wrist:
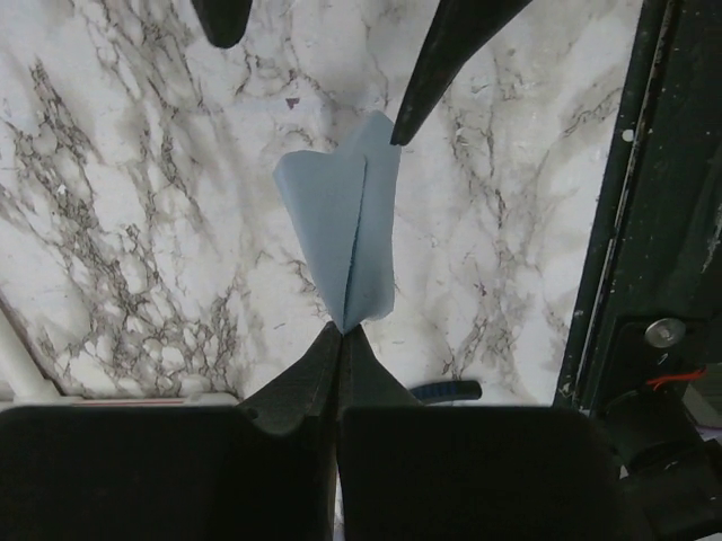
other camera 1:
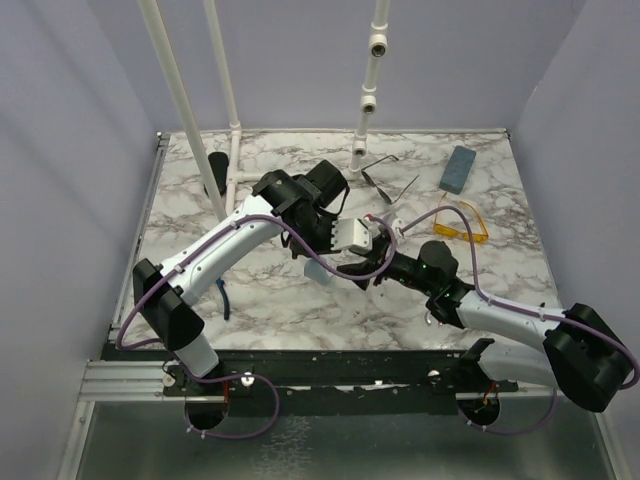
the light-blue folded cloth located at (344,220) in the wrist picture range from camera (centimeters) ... 17
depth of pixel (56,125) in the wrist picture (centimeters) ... 31
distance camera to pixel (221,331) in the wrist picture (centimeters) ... 40
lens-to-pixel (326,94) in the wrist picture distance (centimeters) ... 29
